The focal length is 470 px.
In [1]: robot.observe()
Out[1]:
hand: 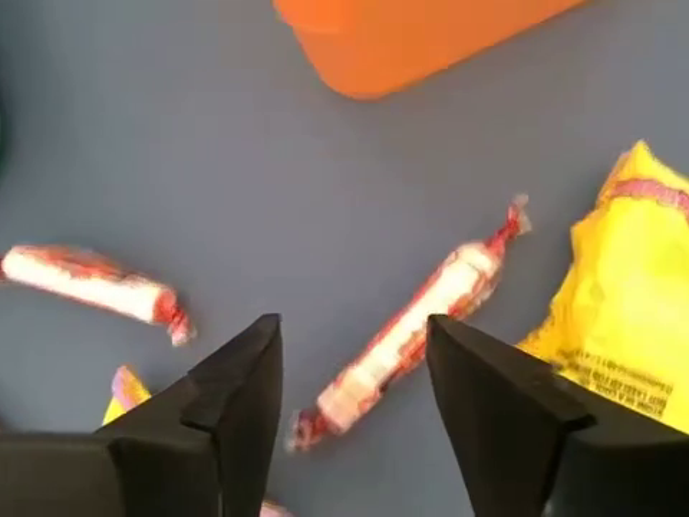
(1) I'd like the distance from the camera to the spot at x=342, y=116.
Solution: 15.5 cm.
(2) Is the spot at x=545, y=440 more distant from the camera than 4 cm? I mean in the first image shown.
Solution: Yes.
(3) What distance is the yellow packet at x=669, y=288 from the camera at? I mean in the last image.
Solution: 11.1 cm.
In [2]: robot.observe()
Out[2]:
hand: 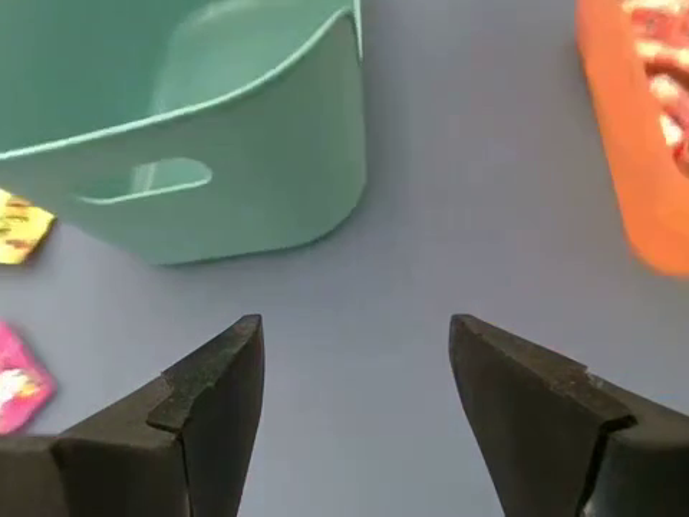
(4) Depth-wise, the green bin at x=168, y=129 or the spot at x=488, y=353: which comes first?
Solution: The spot at x=488, y=353.
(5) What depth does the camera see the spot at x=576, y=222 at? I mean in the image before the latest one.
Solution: 13.6 cm.
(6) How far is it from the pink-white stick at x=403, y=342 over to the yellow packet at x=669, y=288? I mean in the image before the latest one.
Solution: 6.3 cm.
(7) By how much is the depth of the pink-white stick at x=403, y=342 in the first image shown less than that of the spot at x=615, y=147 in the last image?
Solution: 9.1 cm.
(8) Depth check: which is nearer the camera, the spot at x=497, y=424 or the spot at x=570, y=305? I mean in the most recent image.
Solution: The spot at x=497, y=424.
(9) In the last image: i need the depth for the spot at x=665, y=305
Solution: 19.8 cm.
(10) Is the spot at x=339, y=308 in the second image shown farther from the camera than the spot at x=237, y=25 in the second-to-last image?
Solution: Yes.
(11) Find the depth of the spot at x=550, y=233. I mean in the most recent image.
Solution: 22.5 cm.
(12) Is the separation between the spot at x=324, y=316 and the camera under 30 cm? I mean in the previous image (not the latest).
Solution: Yes.
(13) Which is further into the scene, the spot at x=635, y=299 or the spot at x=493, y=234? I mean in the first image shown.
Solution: The spot at x=493, y=234.
